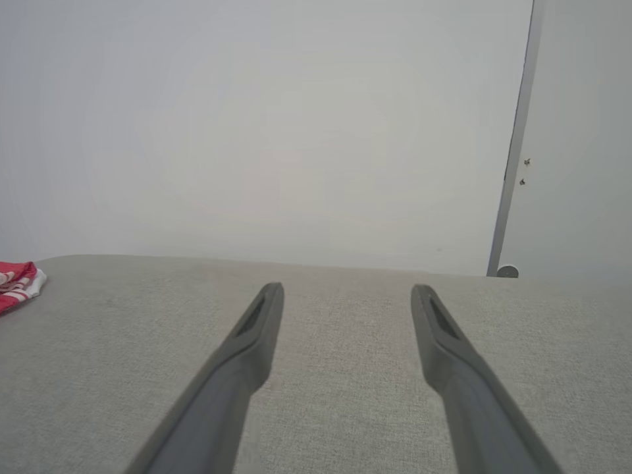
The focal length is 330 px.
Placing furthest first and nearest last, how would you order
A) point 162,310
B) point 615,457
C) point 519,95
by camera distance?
1. point 519,95
2. point 162,310
3. point 615,457

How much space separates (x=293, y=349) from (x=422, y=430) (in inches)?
5.10

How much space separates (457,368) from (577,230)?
0.705 metres

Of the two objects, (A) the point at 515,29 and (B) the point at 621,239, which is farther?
(B) the point at 621,239

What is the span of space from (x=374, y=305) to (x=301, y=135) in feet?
1.205

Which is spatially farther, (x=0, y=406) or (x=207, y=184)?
(x=207, y=184)

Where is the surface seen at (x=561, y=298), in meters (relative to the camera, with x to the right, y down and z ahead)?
(0.289, 0.073, 0.358)

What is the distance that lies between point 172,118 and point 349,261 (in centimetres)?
44.1

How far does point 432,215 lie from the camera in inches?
23.71

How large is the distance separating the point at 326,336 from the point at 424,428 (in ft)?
0.395

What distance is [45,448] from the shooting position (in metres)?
0.240

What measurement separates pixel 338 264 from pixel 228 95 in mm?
383

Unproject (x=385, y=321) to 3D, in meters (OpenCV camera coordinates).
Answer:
(0.072, 0.087, 0.331)

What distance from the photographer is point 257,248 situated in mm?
713

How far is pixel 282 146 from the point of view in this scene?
0.618m

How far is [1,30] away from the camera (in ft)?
2.058

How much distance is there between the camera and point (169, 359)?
1.012ft

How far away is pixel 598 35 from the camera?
18.15 inches

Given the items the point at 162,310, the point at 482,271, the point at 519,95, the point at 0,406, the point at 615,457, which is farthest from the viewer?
the point at 482,271

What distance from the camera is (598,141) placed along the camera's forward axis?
1.708 ft

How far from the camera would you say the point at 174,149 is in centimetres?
66.5

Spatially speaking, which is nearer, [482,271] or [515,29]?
[515,29]

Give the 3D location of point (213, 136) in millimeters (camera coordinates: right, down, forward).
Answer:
(-194, -191, 638)
